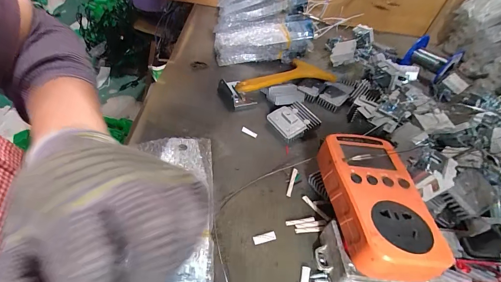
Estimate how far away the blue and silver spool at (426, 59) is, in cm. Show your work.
Edge pixels: (397, 63), (463, 53)
Real size ≈ 11.6 cm
Size in pixels = √((463 − 397)² + (63 − 53)²) = 67 px
Focal length ≈ 270 px
Depth = focal length × real size / size in pixels = 270 × 11.6 / 67 = 46.7 cm
